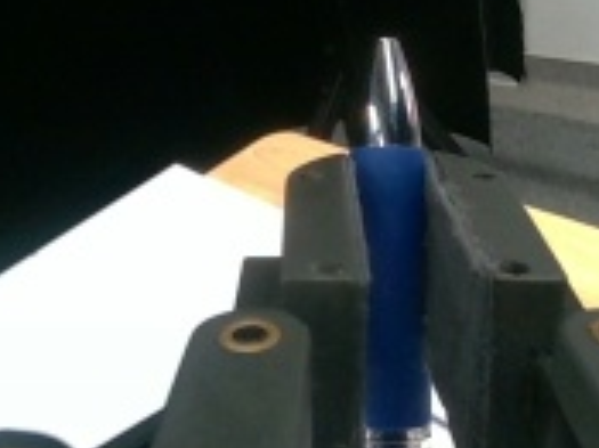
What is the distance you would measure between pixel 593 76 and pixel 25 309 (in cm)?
154.4

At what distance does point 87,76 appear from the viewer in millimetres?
1064

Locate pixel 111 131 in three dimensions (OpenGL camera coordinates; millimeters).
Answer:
(-281, 140, -1118)

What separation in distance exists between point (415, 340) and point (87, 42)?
104.1 cm

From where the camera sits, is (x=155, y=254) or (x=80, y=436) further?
(x=155, y=254)

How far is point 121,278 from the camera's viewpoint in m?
0.463

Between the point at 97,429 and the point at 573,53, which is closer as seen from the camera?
the point at 97,429

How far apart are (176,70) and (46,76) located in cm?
21.8

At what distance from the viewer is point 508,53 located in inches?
71.63

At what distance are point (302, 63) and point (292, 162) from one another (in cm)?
84.2

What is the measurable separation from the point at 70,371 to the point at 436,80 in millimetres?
1067

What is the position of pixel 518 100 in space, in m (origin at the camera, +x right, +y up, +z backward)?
(0.533, 0.300, -1.777)

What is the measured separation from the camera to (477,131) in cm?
134.9

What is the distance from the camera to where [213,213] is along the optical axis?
0.499m

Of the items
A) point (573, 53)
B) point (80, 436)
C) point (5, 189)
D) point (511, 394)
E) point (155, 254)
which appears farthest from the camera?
point (573, 53)

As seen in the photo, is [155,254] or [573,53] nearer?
[155,254]

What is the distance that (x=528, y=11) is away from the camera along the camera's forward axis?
5.667ft

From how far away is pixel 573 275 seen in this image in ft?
1.307

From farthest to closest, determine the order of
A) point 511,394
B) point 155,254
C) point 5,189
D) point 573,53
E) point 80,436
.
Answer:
1. point 573,53
2. point 5,189
3. point 155,254
4. point 80,436
5. point 511,394

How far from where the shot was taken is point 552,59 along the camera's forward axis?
5.741 feet

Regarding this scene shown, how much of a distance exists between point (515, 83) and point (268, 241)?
1.536 meters

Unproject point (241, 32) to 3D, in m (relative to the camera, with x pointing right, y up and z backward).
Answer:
(-0.097, 0.323, -1.239)

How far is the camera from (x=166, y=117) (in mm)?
1182
